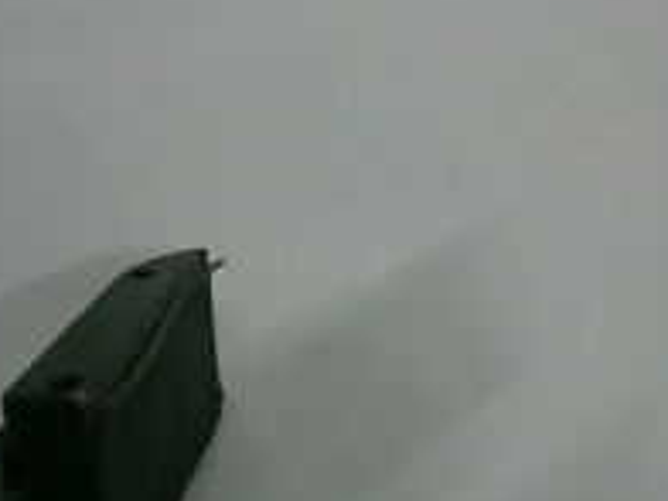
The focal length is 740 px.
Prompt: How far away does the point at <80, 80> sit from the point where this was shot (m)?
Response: ~0.120 m.

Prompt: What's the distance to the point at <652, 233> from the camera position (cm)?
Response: ~16.9 cm.

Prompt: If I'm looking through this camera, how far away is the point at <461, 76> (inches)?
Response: ~6.4 in.

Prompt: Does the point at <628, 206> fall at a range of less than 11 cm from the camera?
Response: No.

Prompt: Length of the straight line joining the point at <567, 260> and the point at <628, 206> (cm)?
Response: ~3.0 cm.

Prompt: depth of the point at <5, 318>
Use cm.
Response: ~9.9 cm.

